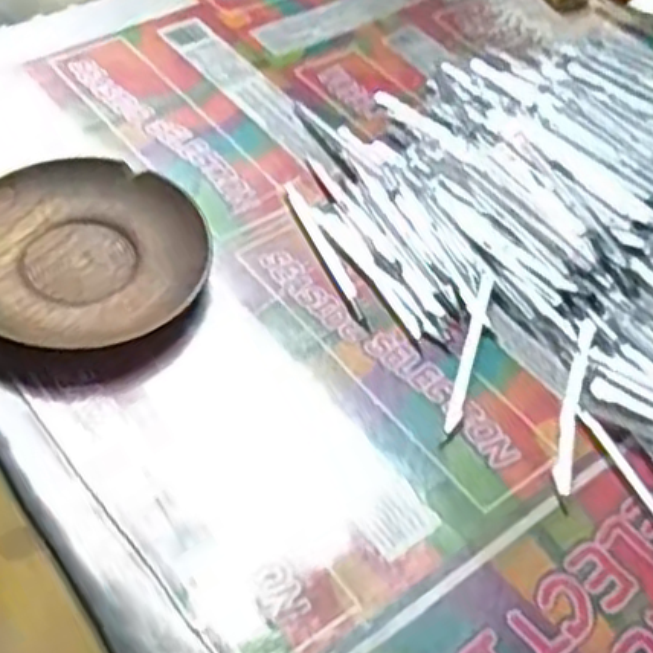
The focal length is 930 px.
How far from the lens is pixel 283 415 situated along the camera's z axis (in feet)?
1.271

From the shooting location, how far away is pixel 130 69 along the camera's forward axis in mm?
524

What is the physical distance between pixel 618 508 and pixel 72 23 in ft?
1.317

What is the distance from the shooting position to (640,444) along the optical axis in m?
0.397

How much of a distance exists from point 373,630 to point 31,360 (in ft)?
0.573

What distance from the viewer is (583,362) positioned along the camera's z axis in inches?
16.48

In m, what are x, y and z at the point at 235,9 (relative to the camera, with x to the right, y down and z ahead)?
(-0.056, -0.194, 0.567)

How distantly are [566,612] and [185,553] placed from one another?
0.142 m

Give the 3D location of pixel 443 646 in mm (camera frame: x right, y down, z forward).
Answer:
(41, 113, 332)

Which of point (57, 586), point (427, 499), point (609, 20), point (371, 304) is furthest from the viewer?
point (609, 20)

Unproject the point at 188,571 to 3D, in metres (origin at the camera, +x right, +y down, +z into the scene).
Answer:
(-0.050, 0.088, 0.333)

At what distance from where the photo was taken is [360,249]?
0.449 metres

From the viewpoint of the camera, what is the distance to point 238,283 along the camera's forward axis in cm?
42.9

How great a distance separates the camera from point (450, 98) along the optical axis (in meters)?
0.528

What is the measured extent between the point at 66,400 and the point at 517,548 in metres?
0.190

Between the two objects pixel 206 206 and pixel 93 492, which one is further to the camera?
pixel 206 206

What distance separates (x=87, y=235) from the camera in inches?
16.83

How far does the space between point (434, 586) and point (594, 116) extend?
10.93 inches

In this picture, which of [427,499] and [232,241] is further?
[232,241]

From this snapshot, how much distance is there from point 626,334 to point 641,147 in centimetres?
11.4

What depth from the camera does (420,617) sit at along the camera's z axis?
1.106 feet

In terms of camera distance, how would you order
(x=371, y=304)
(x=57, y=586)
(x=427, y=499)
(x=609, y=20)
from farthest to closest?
(x=609, y=20) > (x=371, y=304) > (x=427, y=499) > (x=57, y=586)
